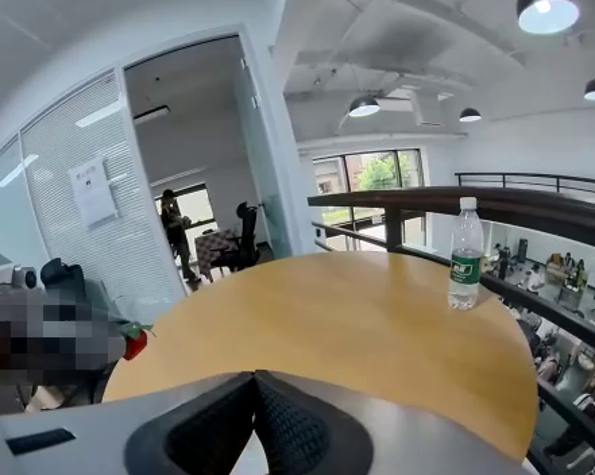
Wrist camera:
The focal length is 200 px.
- When you look at this picture and think about how far things are from the camera, which would you say is nearer, the spot at 271,224 or the plate located at 254,460?
= plate located at 254,460
- How much is the distance from the spot at 194,188 to the spot at 212,421, in centimeters? Just the number.
= 477.2
- Report the depth value at the spot at 212,421. Report lengths in centimeters. Just the number.
= 4.4
- Give me the range from the camera to the spot at 194,188. Report lengths in centimeters. Just the number.
= 411.8
